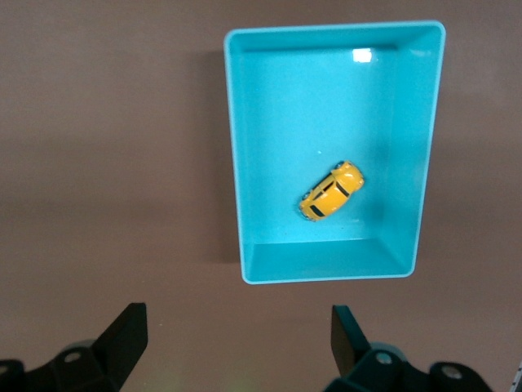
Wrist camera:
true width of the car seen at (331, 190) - 1.9 inches
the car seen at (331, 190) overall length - 4.3 inches
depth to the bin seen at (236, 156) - 15.1 inches
